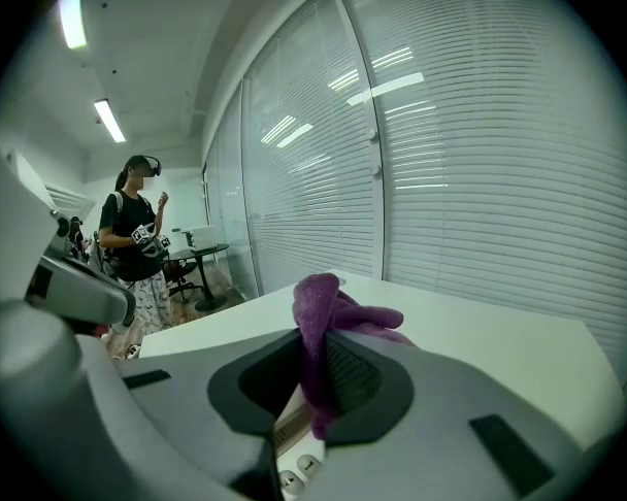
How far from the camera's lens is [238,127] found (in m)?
1.052

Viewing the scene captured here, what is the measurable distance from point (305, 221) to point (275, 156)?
0.431 meters

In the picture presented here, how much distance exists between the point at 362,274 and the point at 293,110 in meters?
0.805

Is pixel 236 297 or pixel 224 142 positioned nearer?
pixel 224 142

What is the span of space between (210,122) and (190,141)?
65.46 inches

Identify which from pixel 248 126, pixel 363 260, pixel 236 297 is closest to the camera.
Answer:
pixel 363 260

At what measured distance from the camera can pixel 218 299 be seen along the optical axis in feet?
5.949

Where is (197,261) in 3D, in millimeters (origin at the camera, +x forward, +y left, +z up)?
(1615, 1396, -131)

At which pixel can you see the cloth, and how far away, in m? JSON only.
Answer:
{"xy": [325, 312], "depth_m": 0.102}

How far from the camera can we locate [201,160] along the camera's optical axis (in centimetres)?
297.0

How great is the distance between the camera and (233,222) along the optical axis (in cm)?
153.5

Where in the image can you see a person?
[131, 244]

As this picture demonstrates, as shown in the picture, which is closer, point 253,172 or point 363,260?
point 363,260

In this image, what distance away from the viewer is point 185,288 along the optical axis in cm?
191.9

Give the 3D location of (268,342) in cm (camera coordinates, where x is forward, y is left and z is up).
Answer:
(7.9, 2.5, -5.3)

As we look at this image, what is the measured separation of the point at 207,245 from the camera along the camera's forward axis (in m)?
1.536

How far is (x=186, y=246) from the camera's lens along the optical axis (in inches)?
123.72

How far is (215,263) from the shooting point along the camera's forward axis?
11.534 ft

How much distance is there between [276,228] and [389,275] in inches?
26.06
